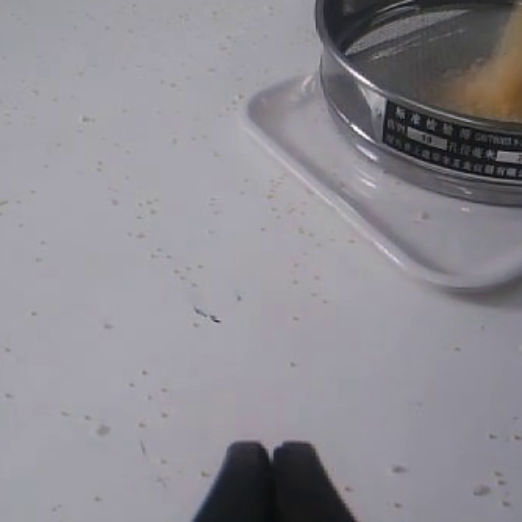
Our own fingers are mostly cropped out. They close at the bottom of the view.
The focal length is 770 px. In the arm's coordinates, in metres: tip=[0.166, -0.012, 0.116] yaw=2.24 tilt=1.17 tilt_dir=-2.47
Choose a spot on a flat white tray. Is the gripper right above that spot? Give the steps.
Flat white tray: at (464, 250)
Spot straight below the gripper: below the image
Gap right in the image ≈ 0.090 m
Gap up in the image ≈ 0.196 m
Image right, in the arm's axes = (cos(yaw), sin(yaw)) = (cos(2.24), sin(2.24)) = (-0.620, 0.784)
Image up, in the arm's axes = (-sin(yaw), cos(yaw)) = (-0.784, -0.620)
Move = gap right × image right + gap up × image up = 0.090 × (-0.620, 0.784) + 0.196 × (-0.784, -0.620) = (-0.209, -0.051) m
Goal = tip + move = (0.166, -0.012) + (-0.209, -0.051) = (-0.043, -0.063) m
Distance to move = √((-0.209)² + (-0.051)²) = 0.215 m
Lined up (within 0.02 m)? 0.215 ≥ 0.02, so no
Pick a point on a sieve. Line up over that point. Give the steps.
Sieve: at (472, 146)
Spot straight below the gripper: below the image
Gap right in the image ≈ 0.091 m
Gap up in the image ≈ 0.224 m
Image right, in the arm's axes = (cos(yaw), sin(yaw)) = (cos(2.24), sin(2.24)) = (-0.620, 0.784)
Image up, in the arm's axes = (-sin(yaw), cos(yaw)) = (-0.784, -0.620)
Move = gap right × image right + gap up × image up = 0.091 × (-0.620, 0.784) + 0.224 × (-0.784, -0.620) = (-0.232, -0.068) m
Goal = tip + move = (0.166, -0.012) + (-0.232, -0.068) = (-0.066, -0.080) m
Distance to move = √((-0.232)² + (-0.068)²) = 0.242 m
Already lined up (within 0.02 m)? 0.242 ≥ 0.02, so no
